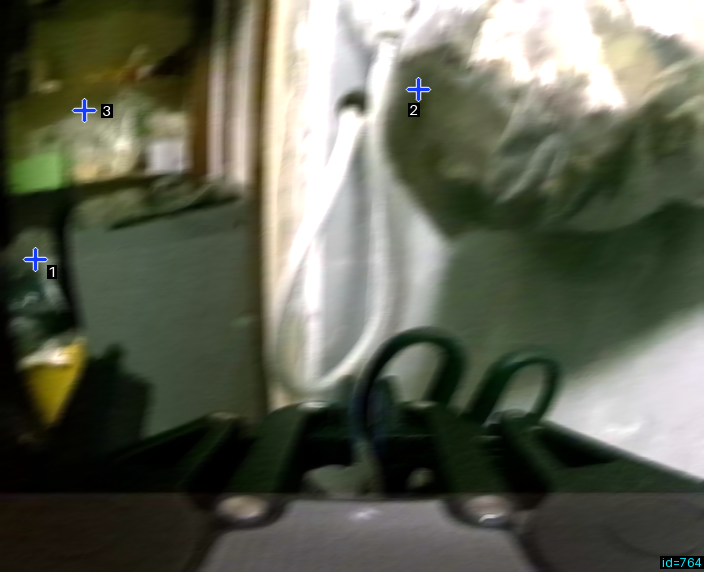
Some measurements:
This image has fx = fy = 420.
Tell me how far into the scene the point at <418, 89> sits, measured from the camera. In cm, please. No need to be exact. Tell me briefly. About 23 cm.
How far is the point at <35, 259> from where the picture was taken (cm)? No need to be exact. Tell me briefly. About 115 cm from the camera.
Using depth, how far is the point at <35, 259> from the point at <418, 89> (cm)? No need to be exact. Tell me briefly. About 147 cm, straight-line.
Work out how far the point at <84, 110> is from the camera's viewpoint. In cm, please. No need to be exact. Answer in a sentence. I'd estimate 127 cm.
